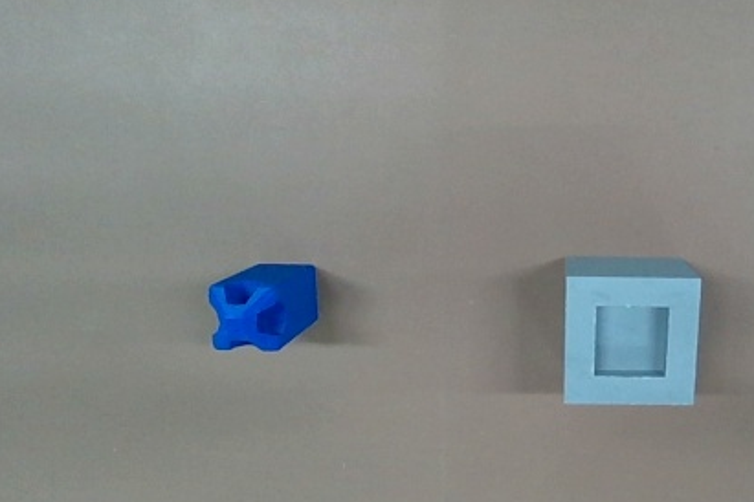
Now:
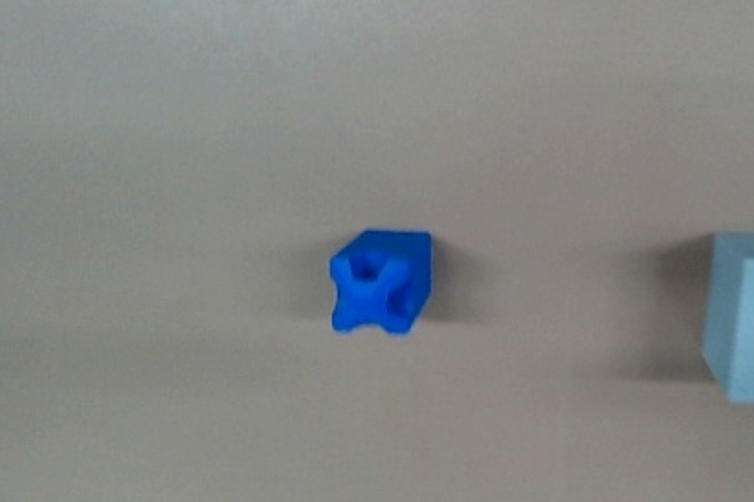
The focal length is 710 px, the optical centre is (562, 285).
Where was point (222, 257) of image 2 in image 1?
[134, 292]
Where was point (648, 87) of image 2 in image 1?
[495, 133]
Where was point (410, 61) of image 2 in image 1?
[289, 118]
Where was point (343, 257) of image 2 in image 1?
[220, 285]
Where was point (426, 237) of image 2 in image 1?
[311, 269]
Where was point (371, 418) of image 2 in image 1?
[271, 434]
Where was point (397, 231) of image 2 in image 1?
[285, 265]
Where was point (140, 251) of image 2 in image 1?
[62, 290]
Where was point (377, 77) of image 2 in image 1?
[261, 133]
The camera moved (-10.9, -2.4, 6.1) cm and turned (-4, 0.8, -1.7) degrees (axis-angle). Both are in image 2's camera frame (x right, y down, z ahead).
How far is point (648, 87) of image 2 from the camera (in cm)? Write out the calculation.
Same point in image 1: (495, 133)
Lens distortion: small
Corrected for the turn = (495, 133) rotated by (4, -0.8, 1.7) degrees = (489, 78)
Shift in x = 489 - 648 = -159 px
Pixels from centre = 489 - 562 = -73 px
Depth = (focal length * move right - pixels from centre * move ahead) / shift = (710 * (-10.9) - (-73) * 6.1) / (-159) = (-7739 - (-445.3)) / (-159) = -7293.7 / (-159) = 45.9 cm
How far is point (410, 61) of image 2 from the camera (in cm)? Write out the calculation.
Same point in image 1: (289, 118)
Lens distortion: small
Corrected for the turn = (289, 118) rotated by (4, -0.8, 1.7) degrees = (278, 55)
Shift in x = 278 - 410 = -132 px
Pixels from centre = 278 - 562 = -284 px
Depth = (focal length * move right - pixels from centre * move ahead) / shift = (710 * (-10.9) - (-284) * 6.1) / (-132) = (-7739 - (-1732.4)) / (-132) = -6006.6 / (-132) = 45.5 cm
